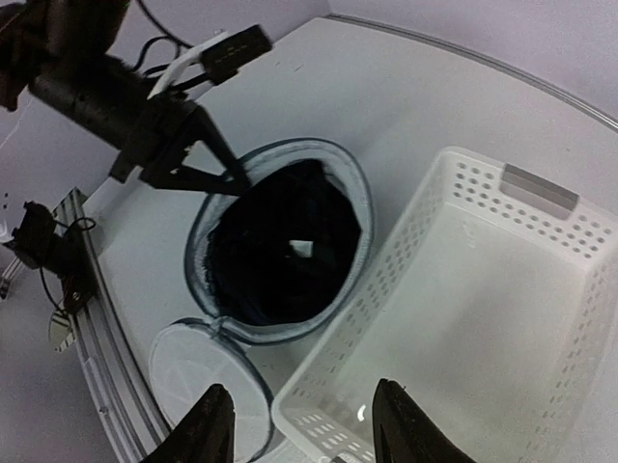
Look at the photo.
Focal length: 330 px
In this image, is the bra @ (280, 241) over 180 mm away from the camera?
Answer:
yes
Please estimate how far the basket @ (454, 318) lies from the bra @ (280, 241).
Answer:
about 184 mm
what depth is the basket @ (454, 318) at
Answer:
about 294 mm
Can you tell how far the surface at (540, 94) is from the camera?
Answer:
about 392 mm
From where this photo was taken, how far away is the surface at (413, 425)?
Answer:
about 67 mm
